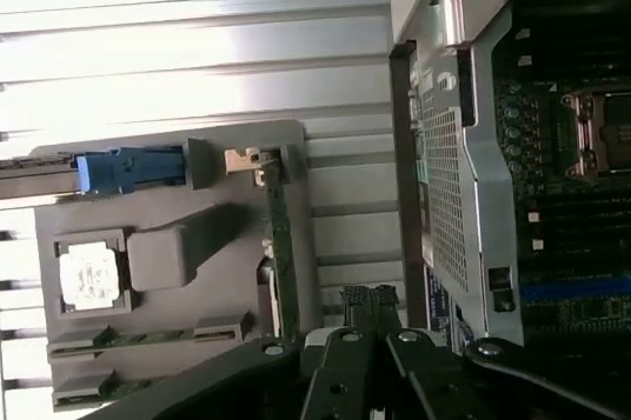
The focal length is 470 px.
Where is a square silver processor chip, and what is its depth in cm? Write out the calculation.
Location: (91, 285)
Edge pixels: (85, 244), (93, 308)
Size in pixels = √((93 − 85)² + (308 − 244)²) = 64 px
Real size ≈ 4.9 cm
Distance = focal length × real size / size in pixels = 470 × 4.9 / 64 = 36.0 cm
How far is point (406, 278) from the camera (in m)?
0.358
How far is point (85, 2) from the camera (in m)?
0.371
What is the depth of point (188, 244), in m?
0.234
